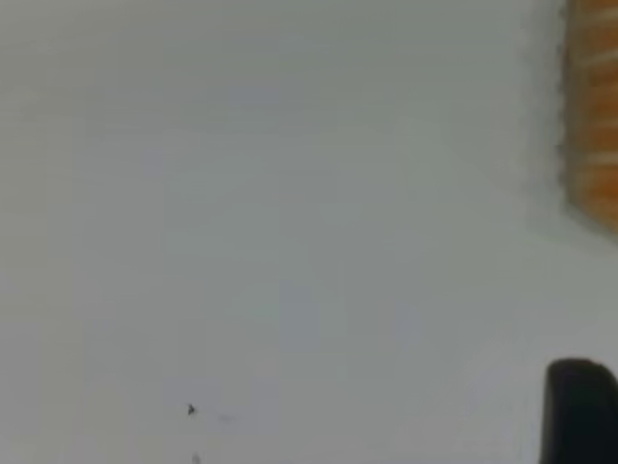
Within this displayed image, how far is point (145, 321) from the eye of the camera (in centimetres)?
48.4

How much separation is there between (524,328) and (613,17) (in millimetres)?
138

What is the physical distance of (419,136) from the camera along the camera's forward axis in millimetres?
494

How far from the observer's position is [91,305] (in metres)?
0.49

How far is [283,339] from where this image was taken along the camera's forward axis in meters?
0.47

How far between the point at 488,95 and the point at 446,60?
1.00 inches

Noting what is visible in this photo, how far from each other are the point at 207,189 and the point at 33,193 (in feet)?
0.25

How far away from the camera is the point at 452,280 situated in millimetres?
475

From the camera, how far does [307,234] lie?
48.7 cm

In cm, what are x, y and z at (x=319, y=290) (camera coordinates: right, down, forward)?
(0.5, 2.5, 48.0)

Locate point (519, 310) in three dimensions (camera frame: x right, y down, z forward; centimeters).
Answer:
(8.9, 3.4, 46.8)

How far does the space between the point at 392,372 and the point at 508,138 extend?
117 mm

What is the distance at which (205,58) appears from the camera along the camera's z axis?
514mm

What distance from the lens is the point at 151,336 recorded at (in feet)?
1.58

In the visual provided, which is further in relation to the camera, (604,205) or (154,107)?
(154,107)

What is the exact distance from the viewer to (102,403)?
476 millimetres

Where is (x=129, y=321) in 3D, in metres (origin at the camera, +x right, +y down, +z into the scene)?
(-0.076, 0.038, 0.484)

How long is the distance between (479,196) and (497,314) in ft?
0.17

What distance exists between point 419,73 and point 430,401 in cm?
14.9
